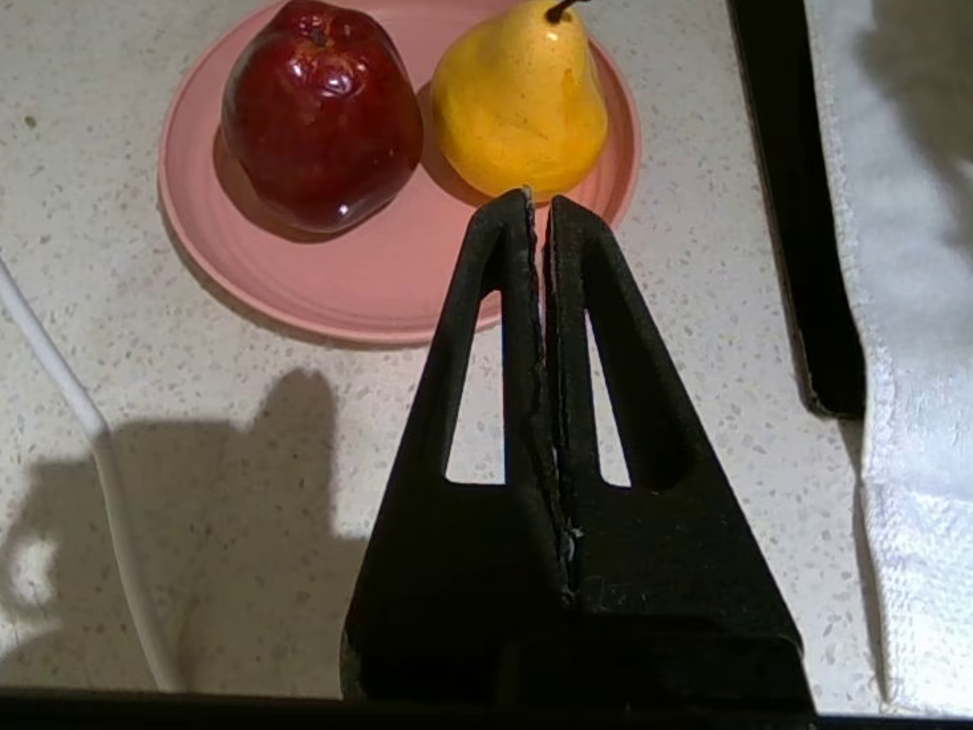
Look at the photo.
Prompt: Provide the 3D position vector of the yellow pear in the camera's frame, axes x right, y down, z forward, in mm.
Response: 26, -63, 314

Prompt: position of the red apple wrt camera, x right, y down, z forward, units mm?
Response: -42, -55, 297

